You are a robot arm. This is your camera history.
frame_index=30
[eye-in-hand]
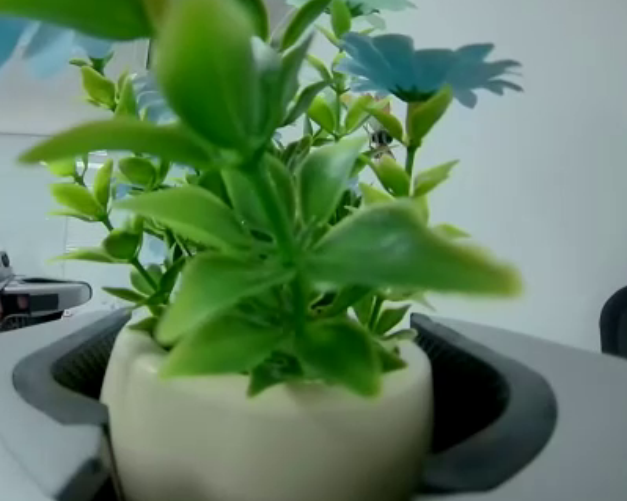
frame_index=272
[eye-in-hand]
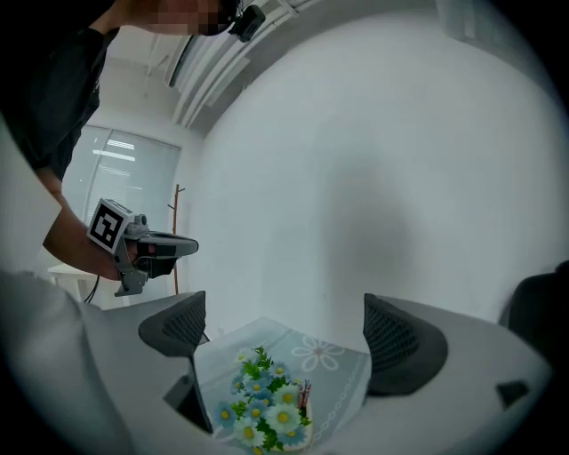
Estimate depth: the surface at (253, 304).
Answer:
55.5 centimetres
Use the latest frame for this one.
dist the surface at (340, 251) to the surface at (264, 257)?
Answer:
30.7 centimetres
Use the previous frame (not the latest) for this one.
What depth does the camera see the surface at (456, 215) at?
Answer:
58.0 centimetres
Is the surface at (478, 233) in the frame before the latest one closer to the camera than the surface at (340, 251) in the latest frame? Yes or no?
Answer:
no
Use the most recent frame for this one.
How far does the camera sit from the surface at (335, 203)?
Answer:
37.4 centimetres
